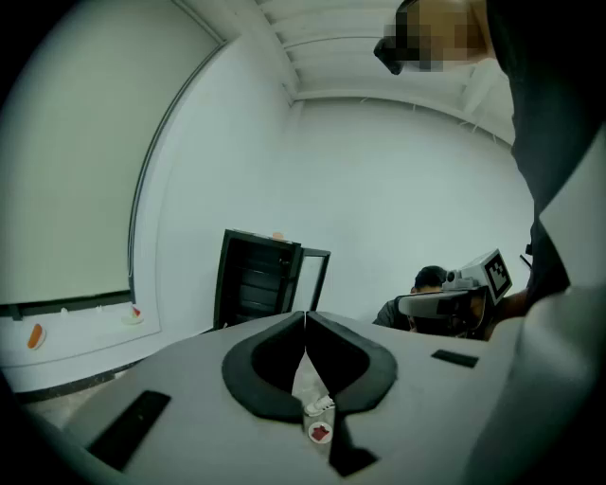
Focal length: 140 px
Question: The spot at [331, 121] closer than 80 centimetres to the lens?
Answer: Nope

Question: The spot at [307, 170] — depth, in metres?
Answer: 1.360

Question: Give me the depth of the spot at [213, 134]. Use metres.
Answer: 0.750

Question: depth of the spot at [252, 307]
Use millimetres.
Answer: 938

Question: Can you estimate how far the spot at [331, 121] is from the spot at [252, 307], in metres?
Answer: 1.960

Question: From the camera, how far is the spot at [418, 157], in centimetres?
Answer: 103.5

